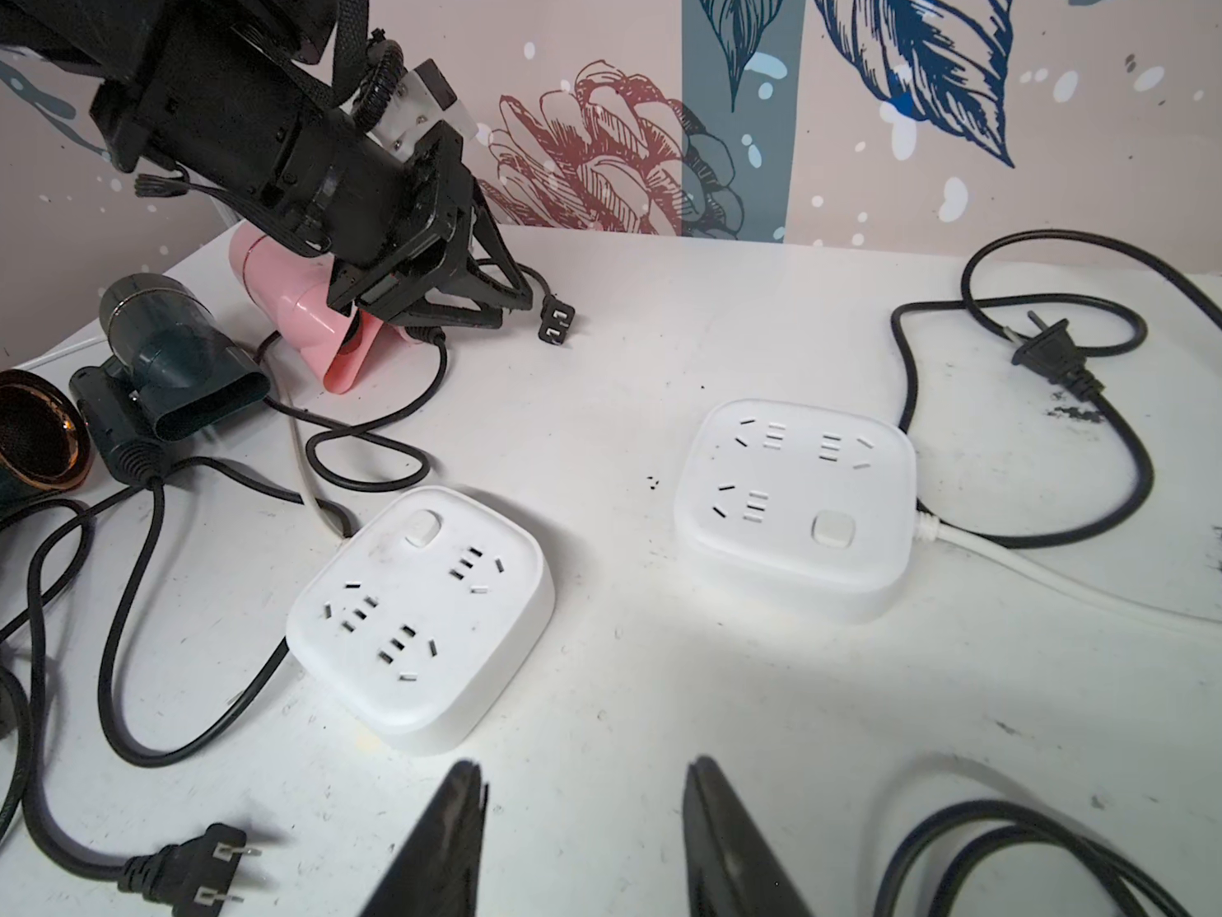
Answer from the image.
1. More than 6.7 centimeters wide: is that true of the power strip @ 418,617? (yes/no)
Yes
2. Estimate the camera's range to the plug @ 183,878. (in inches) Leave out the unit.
7.8
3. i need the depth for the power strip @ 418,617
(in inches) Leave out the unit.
9.3
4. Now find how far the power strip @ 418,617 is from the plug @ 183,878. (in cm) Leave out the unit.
11.3
